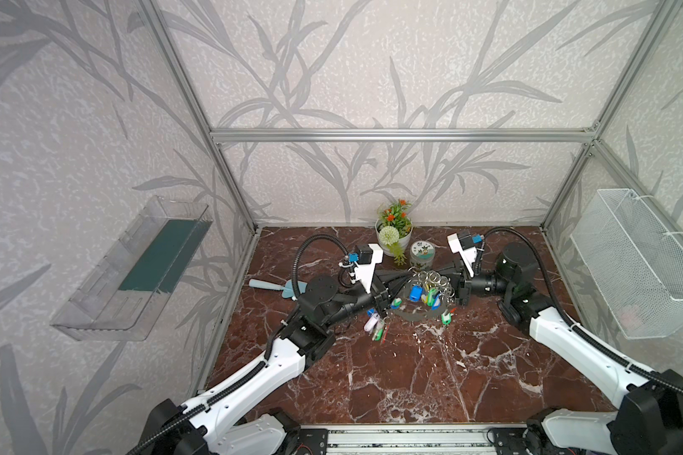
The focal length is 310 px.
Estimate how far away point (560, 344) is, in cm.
52.9
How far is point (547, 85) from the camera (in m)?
0.88
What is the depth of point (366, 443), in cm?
76.3
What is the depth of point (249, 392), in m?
0.46
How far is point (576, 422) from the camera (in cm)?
56.1
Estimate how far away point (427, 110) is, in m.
0.94
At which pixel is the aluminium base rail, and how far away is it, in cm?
(365, 447), 75.9 cm
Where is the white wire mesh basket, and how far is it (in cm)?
(645, 299), 78.4 cm
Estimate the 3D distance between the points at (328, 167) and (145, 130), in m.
0.51
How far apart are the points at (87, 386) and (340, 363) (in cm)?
53.4
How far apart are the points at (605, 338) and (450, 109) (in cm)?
85.3
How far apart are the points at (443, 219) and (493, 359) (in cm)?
59.2
